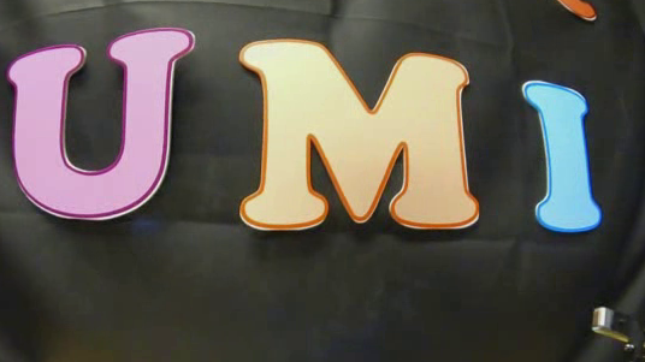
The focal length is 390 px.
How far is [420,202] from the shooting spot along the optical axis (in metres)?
0.508

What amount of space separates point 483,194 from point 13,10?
0.872m

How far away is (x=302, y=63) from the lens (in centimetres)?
51.4

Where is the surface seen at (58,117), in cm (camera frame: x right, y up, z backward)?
(-36.4, 12.3, -45.0)

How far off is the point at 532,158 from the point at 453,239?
21.1 centimetres

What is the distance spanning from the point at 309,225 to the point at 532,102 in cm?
43.9

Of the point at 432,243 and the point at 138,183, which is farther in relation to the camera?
the point at 432,243

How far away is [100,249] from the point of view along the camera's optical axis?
0.447 metres

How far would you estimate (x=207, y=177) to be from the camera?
47.6 centimetres

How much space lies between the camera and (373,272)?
0.493 m

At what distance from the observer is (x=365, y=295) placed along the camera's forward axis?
1.611 ft

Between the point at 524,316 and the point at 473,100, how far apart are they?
0.383 m

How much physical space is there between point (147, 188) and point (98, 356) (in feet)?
1.005

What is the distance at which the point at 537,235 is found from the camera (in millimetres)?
533

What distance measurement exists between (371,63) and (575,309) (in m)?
0.557

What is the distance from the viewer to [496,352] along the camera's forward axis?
51.9 cm

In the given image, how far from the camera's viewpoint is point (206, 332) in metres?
0.463

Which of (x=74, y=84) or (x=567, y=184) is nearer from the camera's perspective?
(x=74, y=84)

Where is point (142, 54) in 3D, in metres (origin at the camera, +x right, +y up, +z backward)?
(-0.231, 0.208, -0.463)

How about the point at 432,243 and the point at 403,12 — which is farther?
the point at 403,12

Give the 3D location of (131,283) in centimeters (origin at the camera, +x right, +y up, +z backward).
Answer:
(-25.4, -15.1, -45.1)
